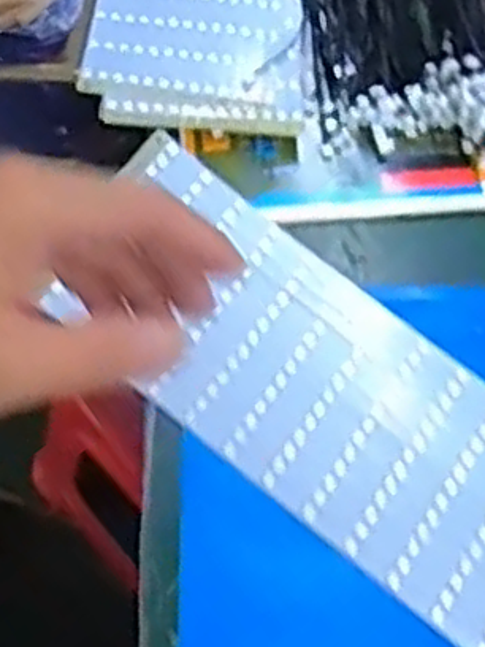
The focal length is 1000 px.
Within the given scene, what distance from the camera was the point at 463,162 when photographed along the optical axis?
2.151 feet

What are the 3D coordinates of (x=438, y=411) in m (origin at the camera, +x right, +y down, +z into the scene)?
(0.113, 0.049, 0.610)

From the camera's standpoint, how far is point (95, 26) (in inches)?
25.83

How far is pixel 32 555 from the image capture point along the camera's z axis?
1217 mm

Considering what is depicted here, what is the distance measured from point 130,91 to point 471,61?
8.62 inches

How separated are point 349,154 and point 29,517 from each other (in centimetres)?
73.3

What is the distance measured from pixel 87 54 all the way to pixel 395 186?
22.1 centimetres

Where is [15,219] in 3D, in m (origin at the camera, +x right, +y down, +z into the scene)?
(-0.067, -0.031, 0.290)

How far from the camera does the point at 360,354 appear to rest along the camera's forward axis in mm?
618

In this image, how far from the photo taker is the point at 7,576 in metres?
1.216

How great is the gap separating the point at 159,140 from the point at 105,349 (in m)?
0.340

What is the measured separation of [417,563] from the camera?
0.582m

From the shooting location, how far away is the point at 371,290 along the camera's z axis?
636 mm

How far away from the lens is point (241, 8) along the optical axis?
67.5cm

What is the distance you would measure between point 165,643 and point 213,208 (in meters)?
0.249

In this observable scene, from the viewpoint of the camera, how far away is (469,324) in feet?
2.089

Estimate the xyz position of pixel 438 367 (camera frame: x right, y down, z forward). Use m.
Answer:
(0.116, 0.023, 0.619)
